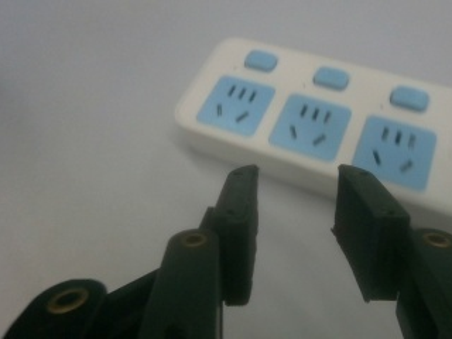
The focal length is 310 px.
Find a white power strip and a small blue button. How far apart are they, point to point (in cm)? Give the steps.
White power strip: at (290, 110), depth ≈ 16.3 cm
Small blue button: at (332, 78), depth ≈ 16.8 cm
Offset in the image plane ≈ 3.0 cm
Depth offset = 16.8 − 16.3 = 0.5 cm
Distance = √(offset in the image plane² + depth offset²) = √(3.0² + 0.5²) = 3.0 cm
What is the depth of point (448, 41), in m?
0.22
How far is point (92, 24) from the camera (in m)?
0.25
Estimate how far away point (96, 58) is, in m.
0.23
